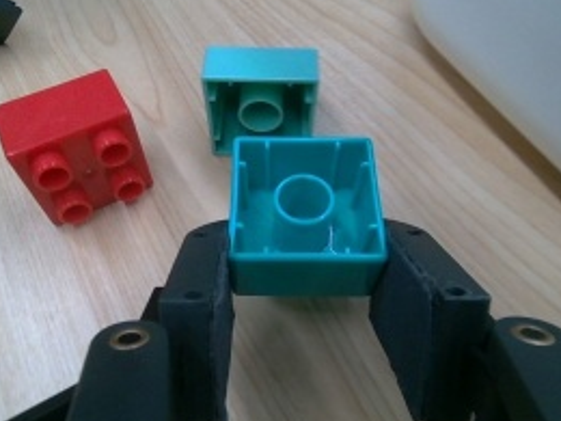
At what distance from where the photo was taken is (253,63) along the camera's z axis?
0.423 feet

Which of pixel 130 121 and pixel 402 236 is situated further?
pixel 130 121

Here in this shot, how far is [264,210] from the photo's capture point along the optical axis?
10.3 centimetres

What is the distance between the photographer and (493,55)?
14.3 cm

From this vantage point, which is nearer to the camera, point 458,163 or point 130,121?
point 130,121

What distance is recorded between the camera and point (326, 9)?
0.636 feet

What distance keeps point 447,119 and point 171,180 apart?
9.4 centimetres

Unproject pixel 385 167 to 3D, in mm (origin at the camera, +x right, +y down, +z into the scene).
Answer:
(33, -13, 149)

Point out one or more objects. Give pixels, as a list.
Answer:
- teal block [305, 219]

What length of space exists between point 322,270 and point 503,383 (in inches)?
1.39

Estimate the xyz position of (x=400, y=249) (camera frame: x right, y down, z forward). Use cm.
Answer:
(2.1, 0.7, 8.5)

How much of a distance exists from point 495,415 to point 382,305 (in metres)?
0.027

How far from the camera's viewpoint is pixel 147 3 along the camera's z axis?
195 millimetres

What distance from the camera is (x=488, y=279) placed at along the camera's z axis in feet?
0.422

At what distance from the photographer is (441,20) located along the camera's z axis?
6.21 inches

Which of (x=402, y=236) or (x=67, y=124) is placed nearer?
(x=402, y=236)

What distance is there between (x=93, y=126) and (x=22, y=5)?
11.8 centimetres

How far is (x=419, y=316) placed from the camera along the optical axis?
75 mm
